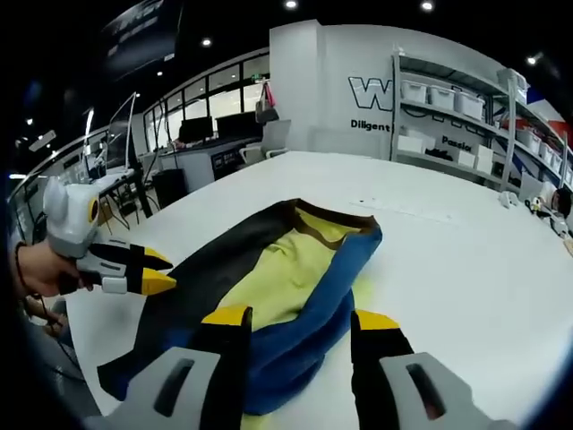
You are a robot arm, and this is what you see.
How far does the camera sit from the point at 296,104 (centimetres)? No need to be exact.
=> 211 centimetres
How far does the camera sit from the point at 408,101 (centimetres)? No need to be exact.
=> 134 centimetres
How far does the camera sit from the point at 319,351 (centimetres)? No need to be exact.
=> 13 centimetres
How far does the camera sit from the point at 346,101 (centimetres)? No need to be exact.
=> 203 centimetres
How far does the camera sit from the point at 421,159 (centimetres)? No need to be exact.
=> 177 centimetres
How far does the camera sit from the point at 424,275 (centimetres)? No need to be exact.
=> 21 centimetres
